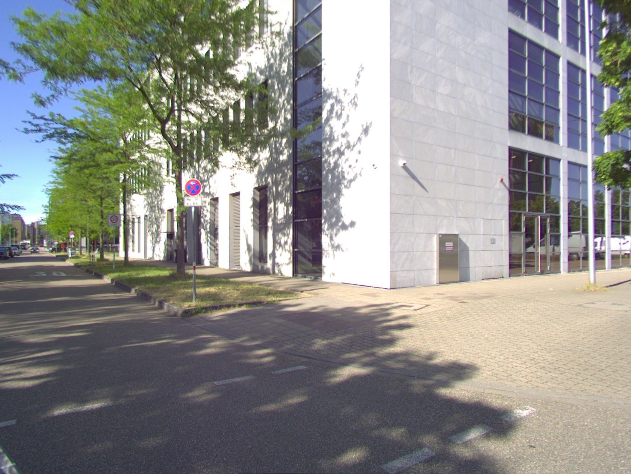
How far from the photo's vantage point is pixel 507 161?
650 inches

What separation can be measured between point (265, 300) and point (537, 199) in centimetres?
3378

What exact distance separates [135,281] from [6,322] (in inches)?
297

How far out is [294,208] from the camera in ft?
55.6

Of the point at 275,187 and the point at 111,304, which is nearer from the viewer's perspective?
the point at 111,304

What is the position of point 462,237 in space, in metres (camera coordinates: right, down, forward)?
(5.21, 0.01, 14.51)

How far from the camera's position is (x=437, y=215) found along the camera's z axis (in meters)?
13.7

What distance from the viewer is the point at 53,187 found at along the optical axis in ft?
133

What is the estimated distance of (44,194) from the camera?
155 feet

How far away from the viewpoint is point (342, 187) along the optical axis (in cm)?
1424

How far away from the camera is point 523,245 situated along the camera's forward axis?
17163 millimetres

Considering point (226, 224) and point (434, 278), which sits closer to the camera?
point (434, 278)

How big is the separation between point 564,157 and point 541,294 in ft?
38.8

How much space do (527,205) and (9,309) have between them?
38.9 m

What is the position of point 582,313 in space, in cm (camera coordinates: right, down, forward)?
(507, 142, 790)

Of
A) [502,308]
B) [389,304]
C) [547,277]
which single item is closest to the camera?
[502,308]

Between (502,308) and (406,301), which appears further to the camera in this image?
(406,301)

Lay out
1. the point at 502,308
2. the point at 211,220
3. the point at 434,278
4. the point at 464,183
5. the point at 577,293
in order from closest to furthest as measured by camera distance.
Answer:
the point at 502,308 < the point at 577,293 < the point at 434,278 < the point at 464,183 < the point at 211,220

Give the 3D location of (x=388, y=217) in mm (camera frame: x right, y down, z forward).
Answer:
(2258, -599, 12455)

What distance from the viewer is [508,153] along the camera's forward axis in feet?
54.1

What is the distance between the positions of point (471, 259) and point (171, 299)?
1064cm

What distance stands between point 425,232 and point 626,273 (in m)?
13.0

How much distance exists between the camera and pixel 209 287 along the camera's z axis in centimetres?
1289
